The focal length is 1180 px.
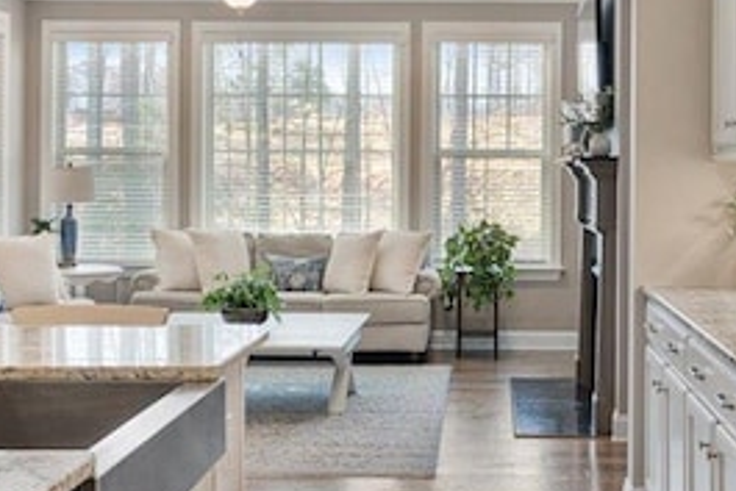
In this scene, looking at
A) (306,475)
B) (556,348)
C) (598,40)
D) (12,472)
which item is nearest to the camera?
(12,472)

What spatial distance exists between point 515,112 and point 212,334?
6431 millimetres

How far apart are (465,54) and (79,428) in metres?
6.88

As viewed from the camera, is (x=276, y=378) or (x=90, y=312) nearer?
(x=90, y=312)

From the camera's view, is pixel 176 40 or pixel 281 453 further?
pixel 176 40

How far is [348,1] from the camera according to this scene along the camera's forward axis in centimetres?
915

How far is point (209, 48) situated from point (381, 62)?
1.37 metres

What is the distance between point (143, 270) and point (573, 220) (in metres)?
3.35

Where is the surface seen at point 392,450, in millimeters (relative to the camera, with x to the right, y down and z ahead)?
(127, 974, 5734)

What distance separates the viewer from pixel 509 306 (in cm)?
907

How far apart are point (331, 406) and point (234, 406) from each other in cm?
374

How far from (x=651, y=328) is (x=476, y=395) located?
9.82 ft

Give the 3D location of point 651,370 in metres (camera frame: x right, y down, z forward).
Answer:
(1.03, 0.45, 4.27)

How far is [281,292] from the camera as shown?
8.54 meters

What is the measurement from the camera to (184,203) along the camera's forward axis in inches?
370

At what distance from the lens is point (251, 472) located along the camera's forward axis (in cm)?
540

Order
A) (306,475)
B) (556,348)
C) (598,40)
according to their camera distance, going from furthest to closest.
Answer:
1. (556,348)
2. (598,40)
3. (306,475)

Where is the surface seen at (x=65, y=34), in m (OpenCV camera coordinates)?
(-2.39, -1.68, 9.42)

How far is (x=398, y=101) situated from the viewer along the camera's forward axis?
9.18 meters

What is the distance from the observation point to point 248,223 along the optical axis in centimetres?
935

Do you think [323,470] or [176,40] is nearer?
[323,470]

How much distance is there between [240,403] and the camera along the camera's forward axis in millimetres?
2959

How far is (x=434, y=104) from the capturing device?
9135mm
